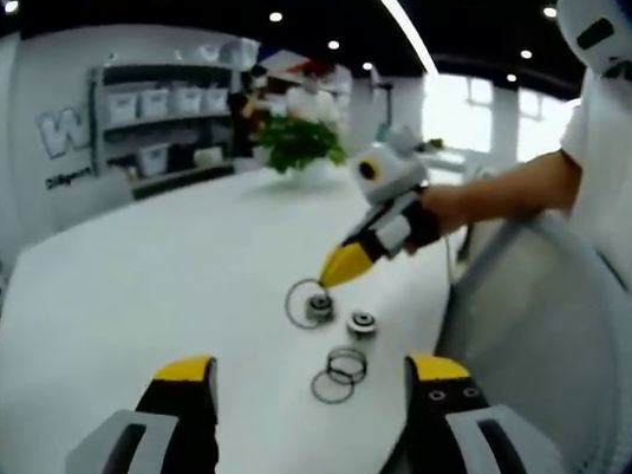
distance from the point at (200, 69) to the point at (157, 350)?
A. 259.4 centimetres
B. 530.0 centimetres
A
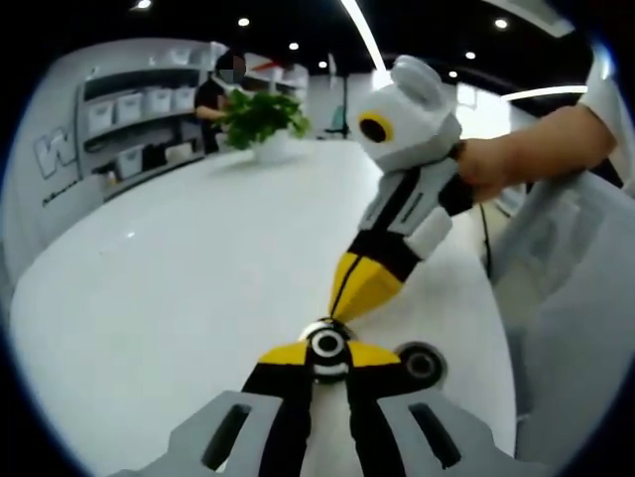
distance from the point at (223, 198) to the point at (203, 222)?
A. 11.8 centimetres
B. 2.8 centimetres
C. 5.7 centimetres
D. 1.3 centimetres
A
